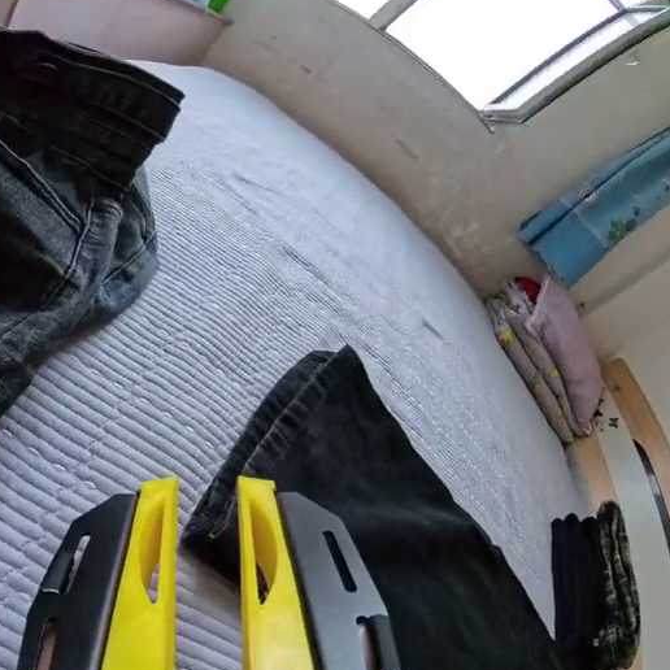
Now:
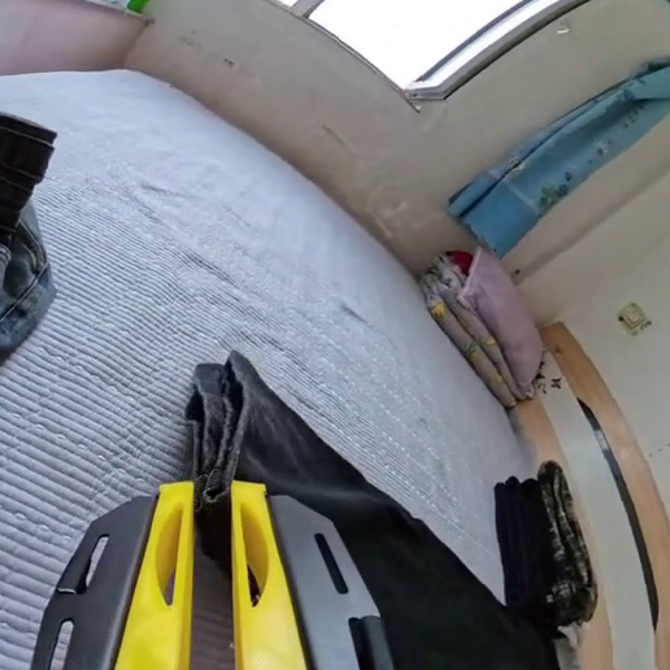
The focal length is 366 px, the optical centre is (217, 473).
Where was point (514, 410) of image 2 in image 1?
[571, 446]
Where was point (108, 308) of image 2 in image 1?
[212, 289]
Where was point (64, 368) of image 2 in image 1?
[169, 342]
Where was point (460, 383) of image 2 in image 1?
[524, 413]
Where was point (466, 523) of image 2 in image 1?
[528, 556]
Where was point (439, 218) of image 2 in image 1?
[509, 243]
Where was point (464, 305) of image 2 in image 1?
[530, 333]
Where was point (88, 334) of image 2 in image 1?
[193, 311]
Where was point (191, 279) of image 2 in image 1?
[289, 273]
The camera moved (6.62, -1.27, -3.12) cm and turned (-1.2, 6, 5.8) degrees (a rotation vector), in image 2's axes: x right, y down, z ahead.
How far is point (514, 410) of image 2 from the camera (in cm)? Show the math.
Match in image 1: (571, 446)
Lens distortion: too large to triangulate
Estimated depth ≈ 171.3 cm
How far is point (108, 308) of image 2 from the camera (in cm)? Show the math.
Match in image 1: (212, 289)
Lens distortion: too large to triangulate
Estimated depth ≈ 41.5 cm
